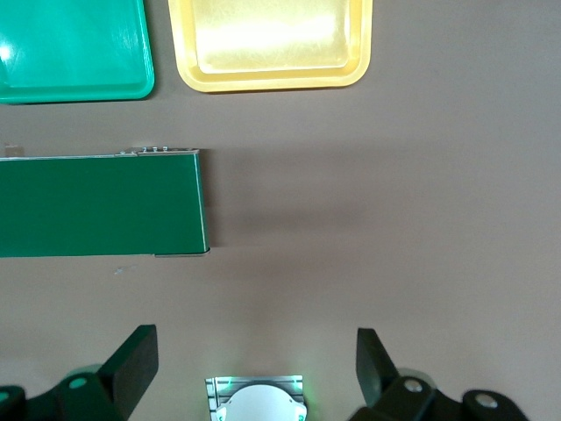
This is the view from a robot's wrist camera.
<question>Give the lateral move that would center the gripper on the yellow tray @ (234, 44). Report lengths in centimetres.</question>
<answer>Approximately 5.4 cm left.</answer>
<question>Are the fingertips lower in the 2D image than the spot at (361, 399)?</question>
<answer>No.</answer>
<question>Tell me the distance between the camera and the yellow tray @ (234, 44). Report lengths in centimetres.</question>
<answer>About 47.7 cm.</answer>
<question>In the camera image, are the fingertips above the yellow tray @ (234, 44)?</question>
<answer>No.</answer>
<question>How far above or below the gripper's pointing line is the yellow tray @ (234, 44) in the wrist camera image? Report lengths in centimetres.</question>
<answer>Around 25.9 cm up, I think.</answer>
